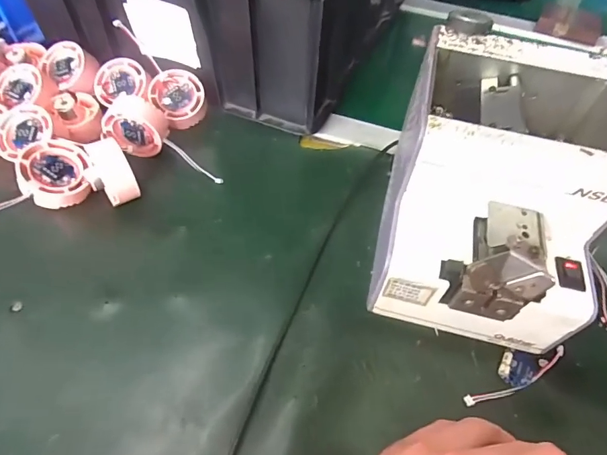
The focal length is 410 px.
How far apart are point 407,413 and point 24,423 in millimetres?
239

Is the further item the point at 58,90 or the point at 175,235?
the point at 58,90

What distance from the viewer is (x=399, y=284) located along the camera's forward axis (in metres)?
0.25

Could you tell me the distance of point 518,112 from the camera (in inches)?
10.18

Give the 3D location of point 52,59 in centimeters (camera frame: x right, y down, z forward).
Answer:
(-26.9, -18.0, 44.8)

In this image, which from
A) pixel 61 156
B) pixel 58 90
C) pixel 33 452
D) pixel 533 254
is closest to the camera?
pixel 533 254

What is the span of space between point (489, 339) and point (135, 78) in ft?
1.34

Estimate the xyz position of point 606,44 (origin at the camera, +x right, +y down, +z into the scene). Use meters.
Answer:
(0.448, -0.270, 0.592)

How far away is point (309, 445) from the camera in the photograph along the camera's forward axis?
0.25 m

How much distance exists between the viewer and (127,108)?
1.219 ft

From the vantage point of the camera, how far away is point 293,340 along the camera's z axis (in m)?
0.29

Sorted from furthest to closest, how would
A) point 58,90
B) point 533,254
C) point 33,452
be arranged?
point 58,90
point 33,452
point 533,254

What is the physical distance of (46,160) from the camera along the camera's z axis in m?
0.35

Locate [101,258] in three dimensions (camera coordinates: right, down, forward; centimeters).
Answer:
(-16.5, 2.6, 34.0)

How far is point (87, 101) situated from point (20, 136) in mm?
81

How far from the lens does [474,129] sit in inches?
8.89

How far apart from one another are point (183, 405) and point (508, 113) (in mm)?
284

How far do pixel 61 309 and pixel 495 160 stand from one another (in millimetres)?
319

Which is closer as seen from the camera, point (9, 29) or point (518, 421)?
point (518, 421)

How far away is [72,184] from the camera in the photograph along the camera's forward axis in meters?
0.35

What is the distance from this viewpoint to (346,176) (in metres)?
0.40

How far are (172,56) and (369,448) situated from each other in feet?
1.38

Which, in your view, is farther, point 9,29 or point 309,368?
point 9,29
